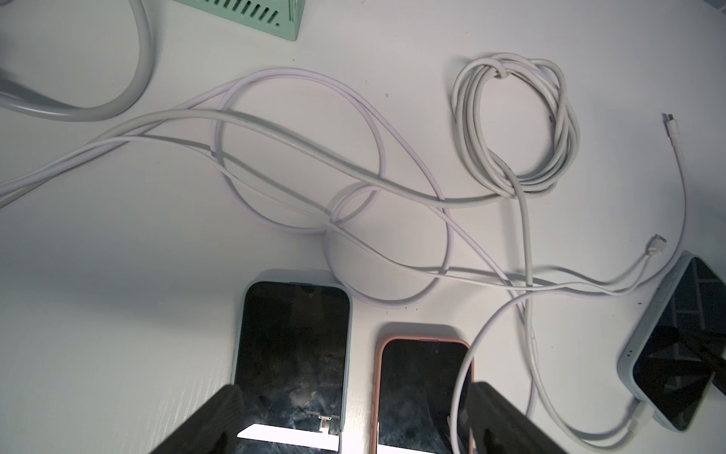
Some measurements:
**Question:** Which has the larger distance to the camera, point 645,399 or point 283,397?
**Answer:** point 645,399

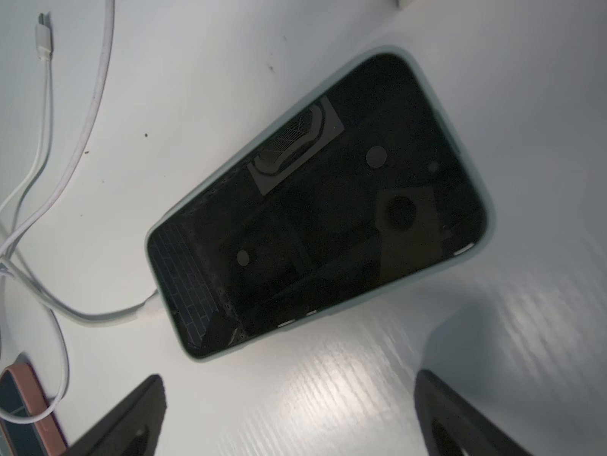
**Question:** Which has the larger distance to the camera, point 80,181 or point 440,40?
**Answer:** point 80,181

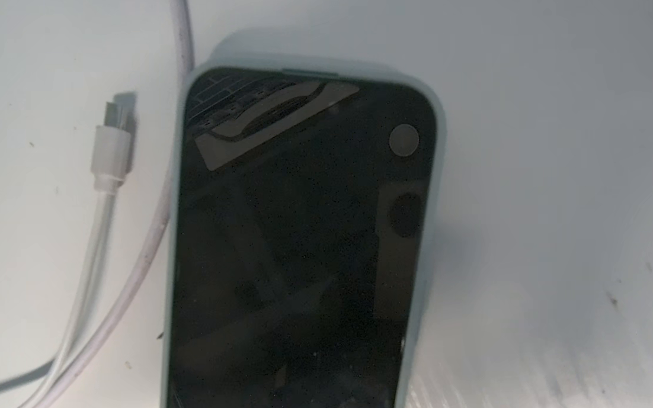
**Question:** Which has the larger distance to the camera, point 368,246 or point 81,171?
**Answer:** point 81,171

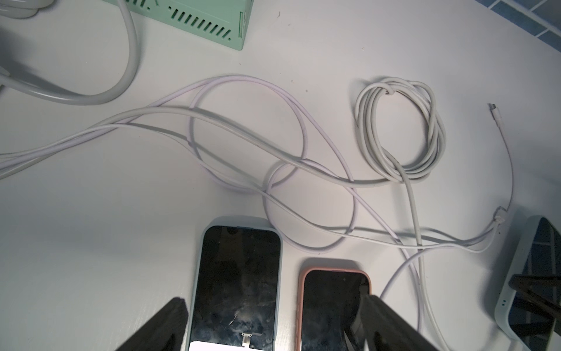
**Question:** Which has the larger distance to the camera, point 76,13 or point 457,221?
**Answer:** point 457,221

